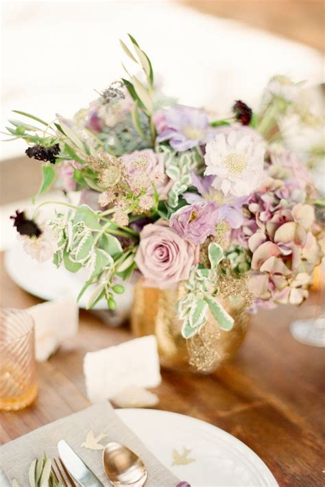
### Estimate how far from the lens the cream place card @ (122,368) is. Reply in plain English.
The camera is 4.1 feet from the cream place card @ (122,368).

### i need the depth for the surface at (199,340)
Reply in plain English.
4.0 feet from the camera.

### Straight-line distance, the lavender rose @ (164,255) to the floral centerpiece @ (177,197)? Reply in plain English.
approx 0.2 feet

### Quick one: depth of the lavender rose @ (164,255)? Reply in plain English.
Somewhere near 3.8 feet.

### What's the depth of the floral centerpiece in this frame? Reply in plain English.
It's 3.8 feet away.

### What's the distance to the gold vase from the camera position? Reply in plain English.
Depth: 4.2 feet.

